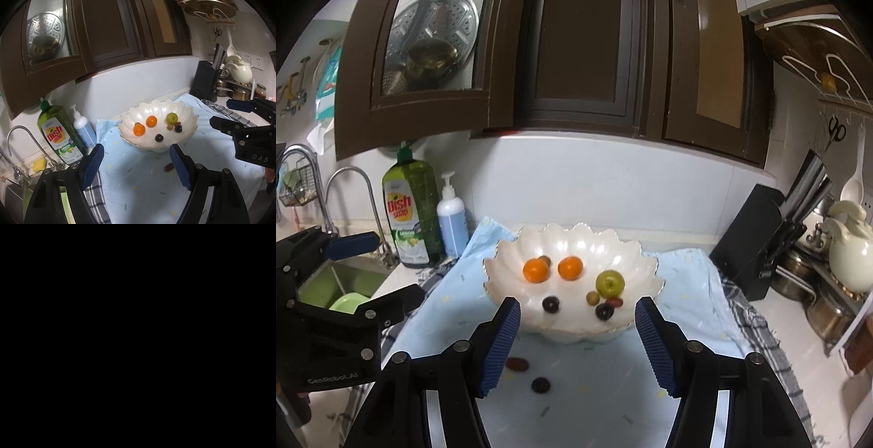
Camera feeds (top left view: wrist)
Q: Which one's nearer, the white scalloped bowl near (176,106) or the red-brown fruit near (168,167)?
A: red-brown fruit
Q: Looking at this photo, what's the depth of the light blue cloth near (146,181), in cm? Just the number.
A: 23.9
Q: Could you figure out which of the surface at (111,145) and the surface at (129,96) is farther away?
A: surface at (129,96)
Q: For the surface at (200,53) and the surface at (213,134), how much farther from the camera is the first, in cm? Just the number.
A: 24.4
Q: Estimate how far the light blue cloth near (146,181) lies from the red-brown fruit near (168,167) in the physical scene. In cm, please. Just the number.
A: 6.8
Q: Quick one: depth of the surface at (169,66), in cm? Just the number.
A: 48.6
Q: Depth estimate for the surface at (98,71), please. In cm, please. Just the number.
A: 39.3
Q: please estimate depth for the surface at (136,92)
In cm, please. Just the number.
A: 46.3
